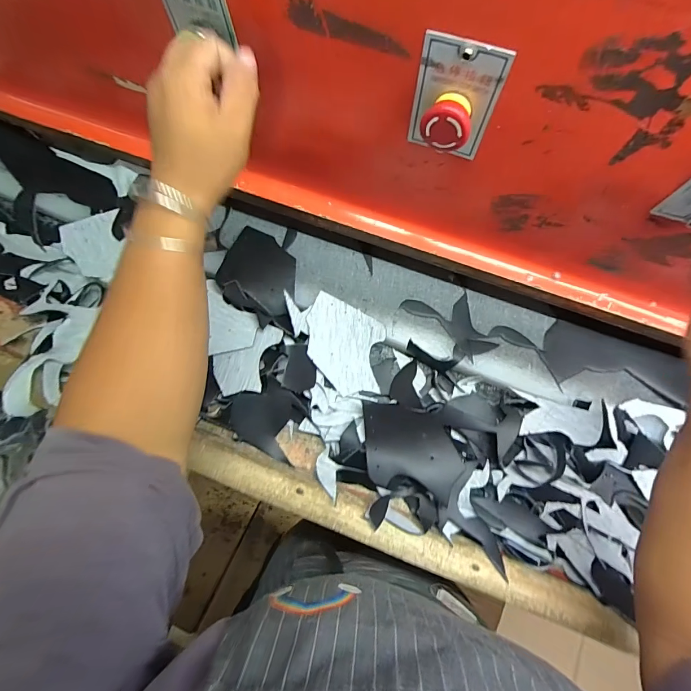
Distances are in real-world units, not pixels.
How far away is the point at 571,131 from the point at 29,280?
26.15 inches

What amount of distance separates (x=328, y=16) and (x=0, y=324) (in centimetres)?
55.0

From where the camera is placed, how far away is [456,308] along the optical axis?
0.482 metres

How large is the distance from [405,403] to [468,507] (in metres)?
0.137

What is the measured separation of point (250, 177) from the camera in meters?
0.459

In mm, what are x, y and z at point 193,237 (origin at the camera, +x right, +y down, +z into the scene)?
(-115, -82, 281)

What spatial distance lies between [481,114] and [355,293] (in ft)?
0.817

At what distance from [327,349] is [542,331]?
0.276 m

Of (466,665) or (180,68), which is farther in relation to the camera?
(180,68)

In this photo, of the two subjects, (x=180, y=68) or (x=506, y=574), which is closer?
(x=180, y=68)

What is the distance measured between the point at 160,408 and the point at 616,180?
1.321 feet

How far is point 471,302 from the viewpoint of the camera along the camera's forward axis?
48.3 cm

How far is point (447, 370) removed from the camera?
47.4 cm

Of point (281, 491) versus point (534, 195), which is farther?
point (281, 491)

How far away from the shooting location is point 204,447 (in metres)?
0.419

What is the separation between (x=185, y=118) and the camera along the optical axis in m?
0.245

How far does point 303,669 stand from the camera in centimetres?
19.3

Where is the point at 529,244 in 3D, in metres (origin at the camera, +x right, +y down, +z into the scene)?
(0.196, -0.107, 0.393)

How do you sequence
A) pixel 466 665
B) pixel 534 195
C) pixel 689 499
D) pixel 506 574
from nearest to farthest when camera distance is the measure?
1. pixel 466 665
2. pixel 689 499
3. pixel 534 195
4. pixel 506 574

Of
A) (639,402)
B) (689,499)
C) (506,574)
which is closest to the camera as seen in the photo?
(689,499)

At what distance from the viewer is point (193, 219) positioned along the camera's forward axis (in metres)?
0.272

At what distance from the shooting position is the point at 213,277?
48.2 cm

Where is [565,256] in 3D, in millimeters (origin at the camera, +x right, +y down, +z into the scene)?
(232, -94, 388)
